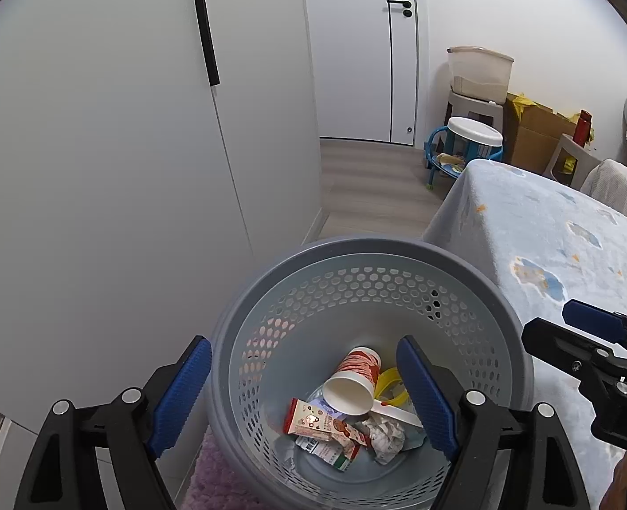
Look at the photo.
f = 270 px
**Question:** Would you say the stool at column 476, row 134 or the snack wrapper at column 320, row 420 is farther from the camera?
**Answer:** The stool

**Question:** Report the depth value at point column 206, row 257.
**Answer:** ~44.4 cm

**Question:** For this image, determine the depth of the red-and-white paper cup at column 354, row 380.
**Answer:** ~30.7 cm

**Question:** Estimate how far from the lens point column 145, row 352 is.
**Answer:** ~32.0 cm

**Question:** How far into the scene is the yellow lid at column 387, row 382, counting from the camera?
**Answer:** ~36.9 cm

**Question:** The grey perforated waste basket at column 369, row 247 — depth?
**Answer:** ~28.3 cm

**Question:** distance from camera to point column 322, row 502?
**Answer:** ~11.8 cm

